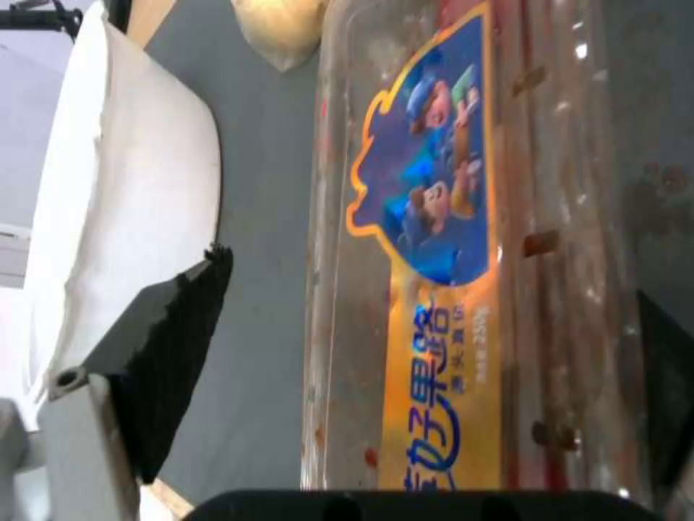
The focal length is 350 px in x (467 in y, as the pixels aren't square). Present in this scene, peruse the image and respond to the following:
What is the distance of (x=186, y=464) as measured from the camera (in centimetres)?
28.9

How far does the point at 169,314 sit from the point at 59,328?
0.568 feet

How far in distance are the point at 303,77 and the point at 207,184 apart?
0.098 metres

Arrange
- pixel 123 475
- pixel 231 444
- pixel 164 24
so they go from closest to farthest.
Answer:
pixel 123 475, pixel 231 444, pixel 164 24

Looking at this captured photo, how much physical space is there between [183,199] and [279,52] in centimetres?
10.3

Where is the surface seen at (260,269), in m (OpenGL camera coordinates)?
(-0.062, -0.005, -0.250)

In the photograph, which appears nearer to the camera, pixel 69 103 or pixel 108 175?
pixel 108 175

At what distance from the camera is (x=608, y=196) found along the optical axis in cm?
11.0

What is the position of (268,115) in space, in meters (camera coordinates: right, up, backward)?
(-0.060, 0.082, -0.266)

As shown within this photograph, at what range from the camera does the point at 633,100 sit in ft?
0.373

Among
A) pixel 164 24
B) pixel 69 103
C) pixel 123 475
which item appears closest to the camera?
pixel 123 475

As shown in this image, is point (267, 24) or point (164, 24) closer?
point (267, 24)

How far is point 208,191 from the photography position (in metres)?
0.271

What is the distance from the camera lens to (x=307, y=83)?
23.7 cm

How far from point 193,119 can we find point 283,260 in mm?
124

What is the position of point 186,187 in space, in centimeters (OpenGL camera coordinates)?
(-11.7, 3.9, -25.4)

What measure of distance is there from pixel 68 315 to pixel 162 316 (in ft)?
0.568

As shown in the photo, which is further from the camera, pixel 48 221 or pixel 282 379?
pixel 48 221

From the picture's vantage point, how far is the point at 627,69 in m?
0.116

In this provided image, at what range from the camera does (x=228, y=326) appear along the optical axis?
10.61 inches

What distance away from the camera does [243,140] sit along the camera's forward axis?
0.284 meters

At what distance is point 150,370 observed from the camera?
3.15 inches

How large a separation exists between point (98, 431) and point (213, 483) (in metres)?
0.224
